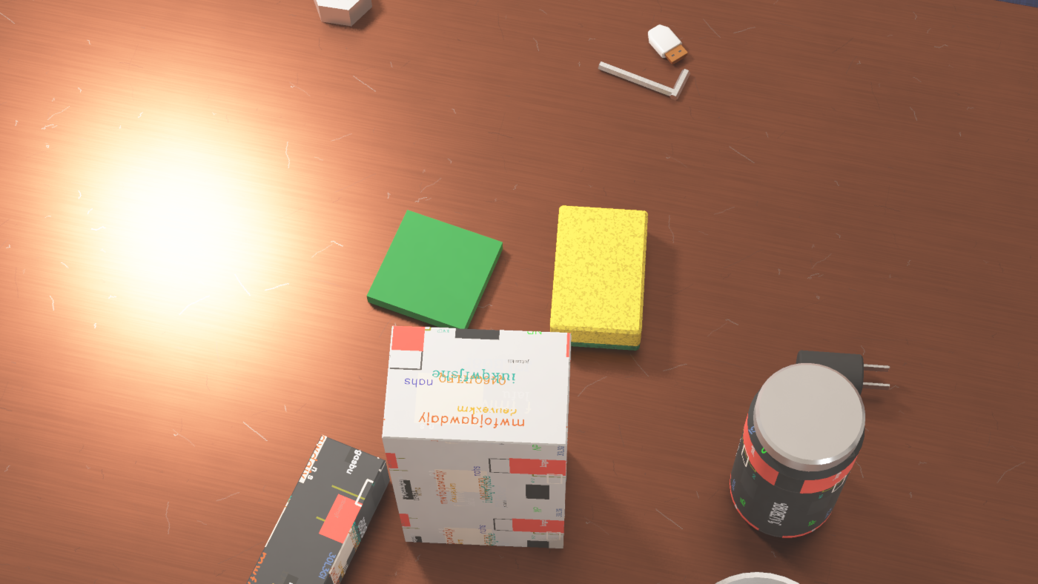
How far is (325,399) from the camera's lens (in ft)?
3.71

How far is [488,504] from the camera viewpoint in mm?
1017

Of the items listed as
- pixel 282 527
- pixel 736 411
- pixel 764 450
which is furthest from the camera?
pixel 736 411

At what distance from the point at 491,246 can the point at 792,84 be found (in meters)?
0.25

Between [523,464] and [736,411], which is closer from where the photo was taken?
[523,464]

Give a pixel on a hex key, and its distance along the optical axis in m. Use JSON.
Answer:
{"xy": [647, 82], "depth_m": 1.229}

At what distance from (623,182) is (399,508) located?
30.0 cm

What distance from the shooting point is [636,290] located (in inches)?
44.59

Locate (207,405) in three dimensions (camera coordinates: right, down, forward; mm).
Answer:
(-202, 74, 1131)

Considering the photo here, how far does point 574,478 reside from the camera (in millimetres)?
1106

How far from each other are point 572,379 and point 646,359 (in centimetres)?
5.1

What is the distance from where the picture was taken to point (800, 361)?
3.655 ft

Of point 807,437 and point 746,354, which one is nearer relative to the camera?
point 807,437

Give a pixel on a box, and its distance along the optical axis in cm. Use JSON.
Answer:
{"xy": [478, 434], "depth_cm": 92.8}

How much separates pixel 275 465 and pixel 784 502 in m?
0.32

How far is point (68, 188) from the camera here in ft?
3.95

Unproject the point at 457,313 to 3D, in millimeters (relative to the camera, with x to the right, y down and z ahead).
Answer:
(-41, 14, 1147)

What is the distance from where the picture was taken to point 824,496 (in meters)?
1.02

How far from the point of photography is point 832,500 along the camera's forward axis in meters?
1.04
